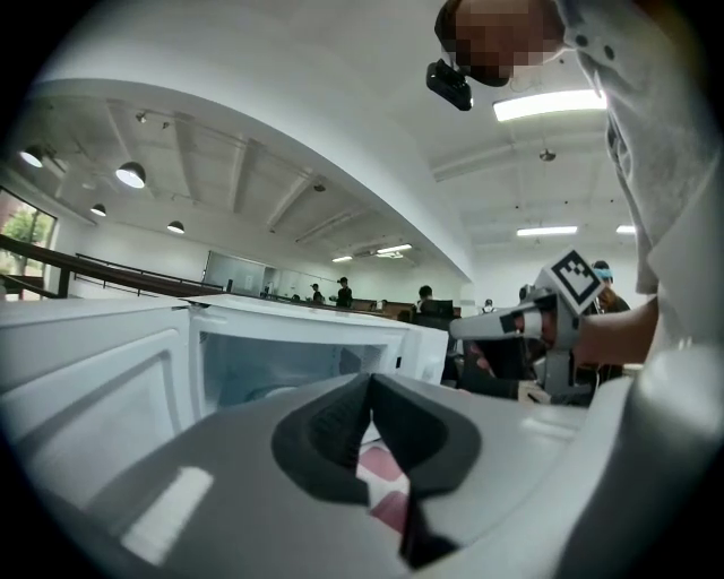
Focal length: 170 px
From the viewpoint of this photo, pixel <267, 198> is 4.15 meters away.
The distance of pixel <309, 204> from pixel <244, 285> is about 3.53 meters.
Looking at pixel <244, 285> and pixel <336, 193>, the one further back is pixel <244, 285>.
From the viewpoint of this photo, pixel <454, 152> is 2.16 meters away.
